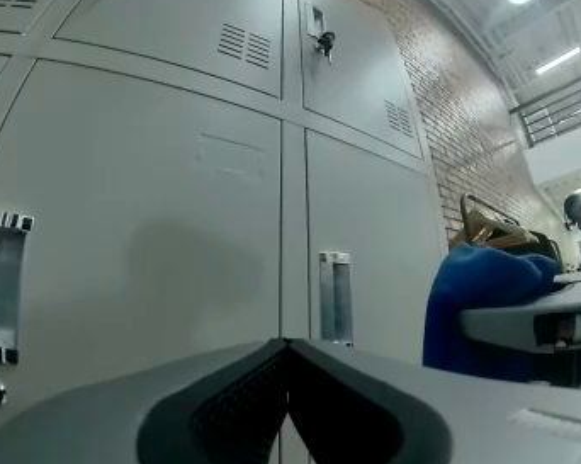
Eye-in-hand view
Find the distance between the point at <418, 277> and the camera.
It's roughly 34.0 centimetres from the lens.
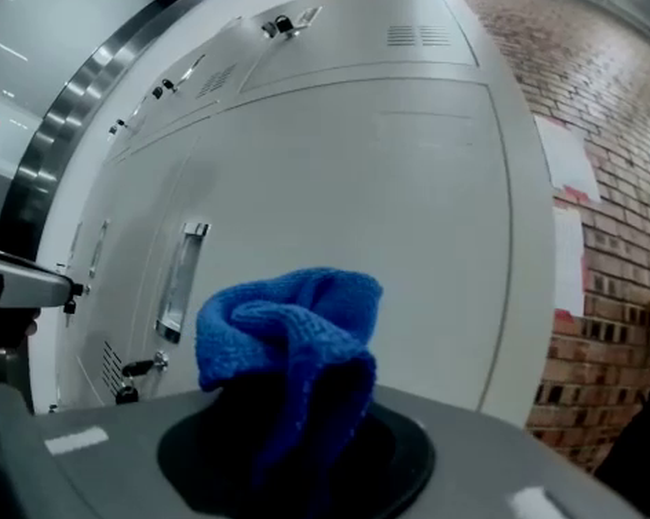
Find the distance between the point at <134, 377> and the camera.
It's roughly 14.6 centimetres from the lens.
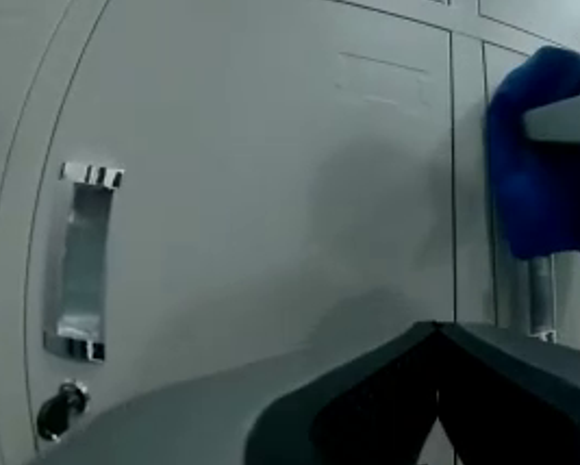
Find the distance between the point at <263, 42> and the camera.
It's roughly 20.8 centimetres from the lens.
